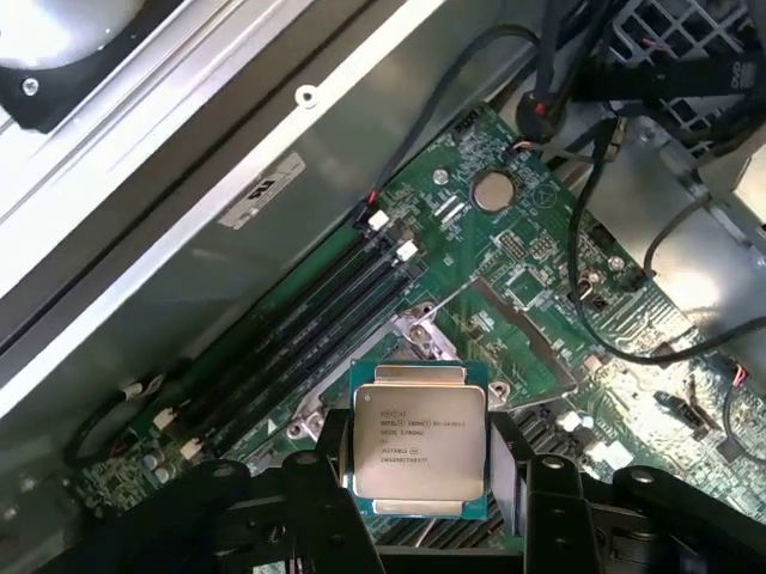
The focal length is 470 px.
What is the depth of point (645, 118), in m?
0.25
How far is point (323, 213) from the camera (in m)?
0.21
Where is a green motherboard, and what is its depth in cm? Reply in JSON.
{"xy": [485, 275], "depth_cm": 24.5}
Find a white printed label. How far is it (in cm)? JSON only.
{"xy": [261, 196], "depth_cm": 14.2}
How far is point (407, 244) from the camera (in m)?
0.23
